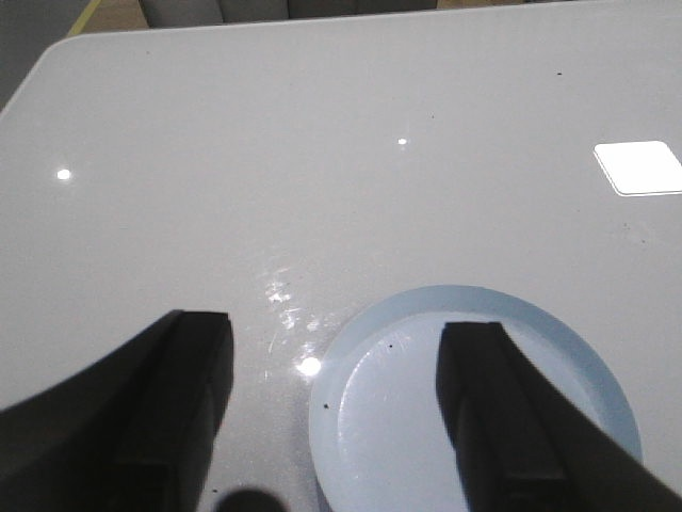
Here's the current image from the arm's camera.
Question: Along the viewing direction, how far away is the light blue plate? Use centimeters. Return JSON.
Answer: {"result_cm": 31.4}

